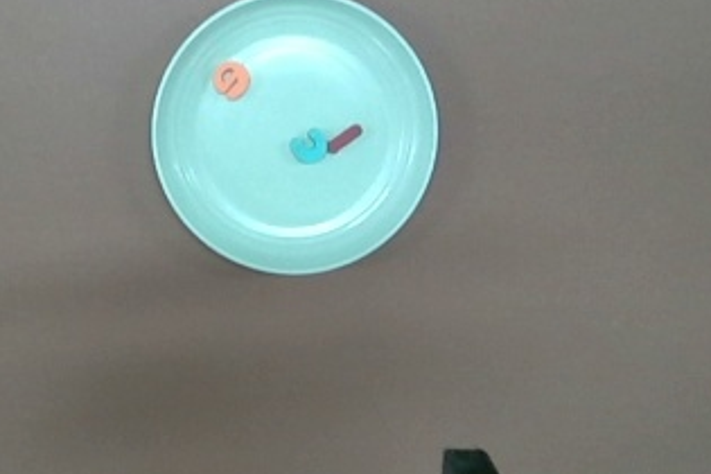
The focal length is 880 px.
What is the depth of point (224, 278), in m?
0.64
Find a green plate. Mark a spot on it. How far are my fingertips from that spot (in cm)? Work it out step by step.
Where the fingertips would meet: pixel (186, 469), depth ~ 16.4 cm
Green plate: pixel (287, 202), depth ~ 62.8 cm
Forward = object depth - fingertip depth = 62.8 - 16.4 = 46.4 cm
Right of the fingertips ~ 4.3 cm
Down from the fingertips ~ -1.7 cm
Straight-line distance = sqrt(forward**2 + right**2 + down**2) = sqrt(46.4**2 + 4.3**2 + (-1.7)**2) = 46.6 cm
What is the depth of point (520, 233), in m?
0.64
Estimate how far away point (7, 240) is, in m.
0.63
